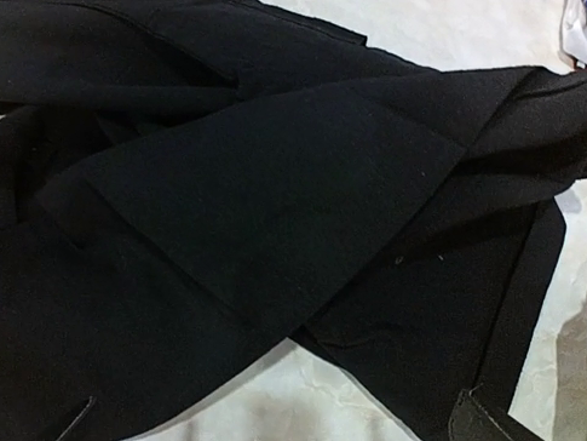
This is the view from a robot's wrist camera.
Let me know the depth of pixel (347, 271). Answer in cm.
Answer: 16.7 cm
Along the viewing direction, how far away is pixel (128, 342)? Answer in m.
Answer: 0.194 m
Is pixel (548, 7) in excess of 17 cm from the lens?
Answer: yes
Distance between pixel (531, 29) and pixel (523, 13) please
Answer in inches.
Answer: 0.7 in
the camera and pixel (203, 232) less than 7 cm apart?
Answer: no
